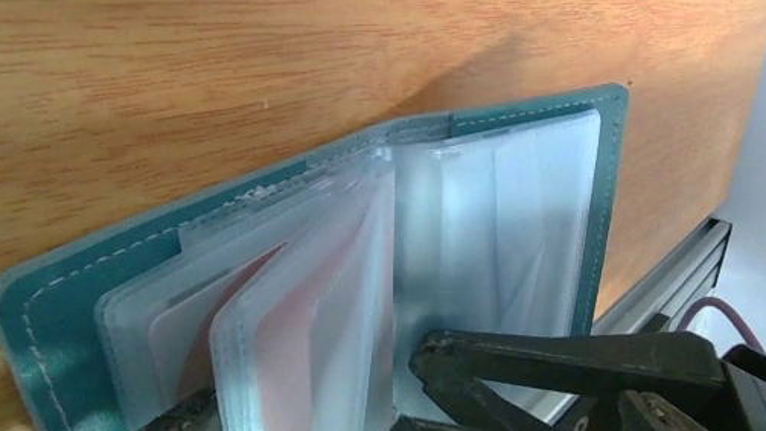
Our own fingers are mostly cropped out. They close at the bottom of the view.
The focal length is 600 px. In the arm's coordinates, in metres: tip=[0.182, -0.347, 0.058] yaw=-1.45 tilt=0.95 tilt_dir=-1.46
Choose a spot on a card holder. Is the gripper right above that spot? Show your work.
Card holder: at (504, 186)
Where the gripper would land: (324, 367)
Error right in the picture ≈ 0.065 m
Error up in the picture ≈ 0.012 m
Picture right, in the arm's axes = (cos(yaw), sin(yaw)) = (cos(-1.45), sin(-1.45)) = (0.121, -0.993)
Picture up, in the arm's axes = (-sin(yaw), cos(yaw)) = (0.993, 0.121)
Move = error right * picture right + error up * picture up = 0.065 * (0.121, -0.993) + 0.012 * (0.993, 0.121) = (0.020, -0.063) m
Goal = tip + move = (0.182, -0.347) + (0.020, -0.063) = (0.202, -0.410) m
Length of the move = sqrt(0.020^2 + (-0.063)^2) = 0.066 m
Lined up (within 0.02 m)? 0.066 >= 0.02, so no
